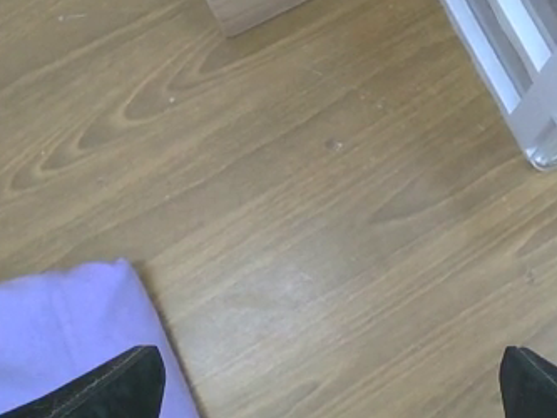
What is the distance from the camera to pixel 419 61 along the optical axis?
0.43 m

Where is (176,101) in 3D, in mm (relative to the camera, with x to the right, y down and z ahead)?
(-65, -69, 447)

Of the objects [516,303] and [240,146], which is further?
[240,146]

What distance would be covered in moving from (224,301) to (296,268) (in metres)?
0.05

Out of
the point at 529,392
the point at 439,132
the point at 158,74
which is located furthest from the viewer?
the point at 158,74

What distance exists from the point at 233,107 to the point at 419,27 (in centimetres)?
13.4

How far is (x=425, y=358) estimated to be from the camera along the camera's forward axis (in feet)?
1.29

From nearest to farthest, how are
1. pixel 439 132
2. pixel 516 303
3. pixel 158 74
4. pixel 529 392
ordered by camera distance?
pixel 529 392 < pixel 516 303 < pixel 439 132 < pixel 158 74

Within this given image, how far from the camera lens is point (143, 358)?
141 mm

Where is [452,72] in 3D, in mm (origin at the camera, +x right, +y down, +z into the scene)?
(114, -89, 431)

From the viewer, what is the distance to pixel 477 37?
420 millimetres

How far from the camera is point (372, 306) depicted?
1.329ft

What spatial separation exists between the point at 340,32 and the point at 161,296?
208 mm

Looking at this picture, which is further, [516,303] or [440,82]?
[440,82]

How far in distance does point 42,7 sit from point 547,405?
44.8cm

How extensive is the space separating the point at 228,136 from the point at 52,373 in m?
0.18

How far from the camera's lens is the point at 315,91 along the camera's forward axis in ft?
1.44

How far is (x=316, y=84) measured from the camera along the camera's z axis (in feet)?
1.44

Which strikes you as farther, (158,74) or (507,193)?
(158,74)

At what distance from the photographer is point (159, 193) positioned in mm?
436

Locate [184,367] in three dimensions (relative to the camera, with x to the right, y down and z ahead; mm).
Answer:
(-58, 99, 411)

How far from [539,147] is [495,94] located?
0.05 meters

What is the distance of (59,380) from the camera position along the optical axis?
378 mm
